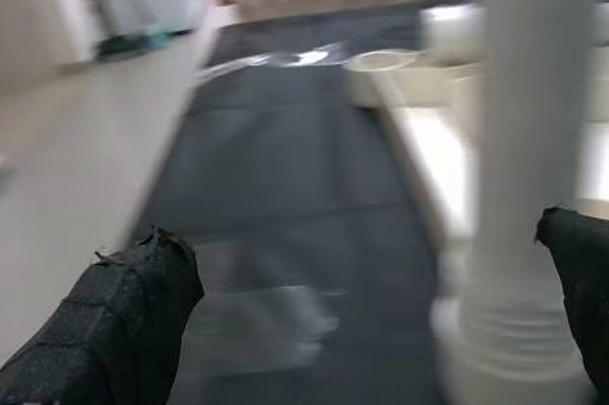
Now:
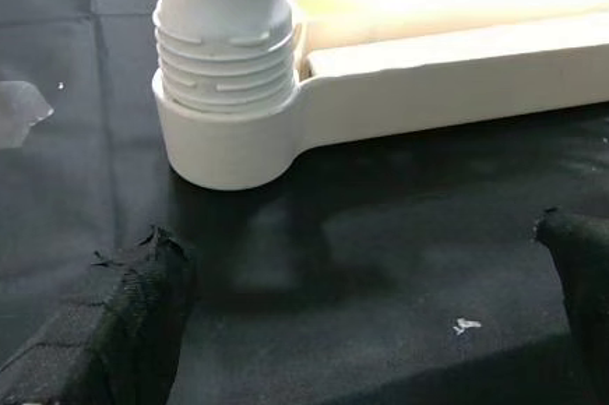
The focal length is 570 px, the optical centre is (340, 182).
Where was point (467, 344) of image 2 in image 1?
out of view
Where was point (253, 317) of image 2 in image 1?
out of view
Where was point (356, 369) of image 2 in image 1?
out of view
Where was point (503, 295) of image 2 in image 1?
out of view
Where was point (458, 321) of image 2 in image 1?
out of view
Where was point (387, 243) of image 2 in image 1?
out of view
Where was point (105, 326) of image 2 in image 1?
on the gripper
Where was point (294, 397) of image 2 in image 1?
out of view
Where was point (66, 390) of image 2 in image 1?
on the gripper
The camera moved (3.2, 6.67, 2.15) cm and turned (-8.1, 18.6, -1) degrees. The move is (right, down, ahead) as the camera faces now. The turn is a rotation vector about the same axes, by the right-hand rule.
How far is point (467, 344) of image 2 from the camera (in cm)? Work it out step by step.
Match in image 1: out of view, so can't triangulate
Estimated depth ≈ 20.4 cm
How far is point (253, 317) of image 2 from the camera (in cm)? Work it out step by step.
Match in image 1: out of view, so can't triangulate
Estimated depth ≈ 20.6 cm
